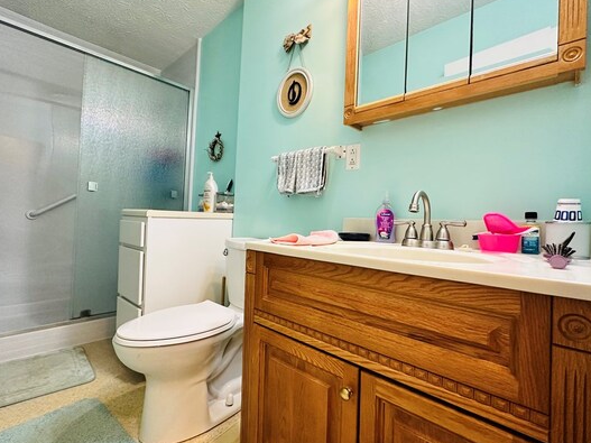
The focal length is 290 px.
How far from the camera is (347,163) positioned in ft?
4.37

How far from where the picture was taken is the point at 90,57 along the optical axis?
2.00 m

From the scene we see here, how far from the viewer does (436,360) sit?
52 cm

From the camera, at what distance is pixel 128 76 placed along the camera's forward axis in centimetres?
216

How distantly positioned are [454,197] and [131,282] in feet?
5.43

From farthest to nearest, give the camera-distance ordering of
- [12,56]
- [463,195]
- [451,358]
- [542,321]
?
[12,56]
[463,195]
[451,358]
[542,321]

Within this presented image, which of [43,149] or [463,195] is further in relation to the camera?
[43,149]

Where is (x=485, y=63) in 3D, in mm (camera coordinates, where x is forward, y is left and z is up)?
(948, -618, 516)

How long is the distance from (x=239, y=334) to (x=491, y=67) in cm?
142

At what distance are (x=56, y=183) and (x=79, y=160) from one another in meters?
0.34

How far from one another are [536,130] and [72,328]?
8.66 ft

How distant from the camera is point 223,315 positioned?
4.12 ft

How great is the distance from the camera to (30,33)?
174cm

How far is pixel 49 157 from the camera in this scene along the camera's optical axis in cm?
220

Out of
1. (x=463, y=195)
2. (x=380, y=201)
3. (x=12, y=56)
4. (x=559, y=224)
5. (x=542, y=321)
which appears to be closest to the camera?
(x=542, y=321)

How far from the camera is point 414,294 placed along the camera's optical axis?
0.55 meters

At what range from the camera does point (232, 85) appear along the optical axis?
2.12 meters

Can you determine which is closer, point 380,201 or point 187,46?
point 380,201

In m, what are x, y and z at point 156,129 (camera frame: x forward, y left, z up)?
(2.35, 1.12, 0.74)

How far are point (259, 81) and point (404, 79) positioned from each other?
96 centimetres

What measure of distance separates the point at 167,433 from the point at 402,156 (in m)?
1.39

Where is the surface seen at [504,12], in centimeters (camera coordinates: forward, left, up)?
(94, -67, 67)

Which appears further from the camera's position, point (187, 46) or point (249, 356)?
point (187, 46)
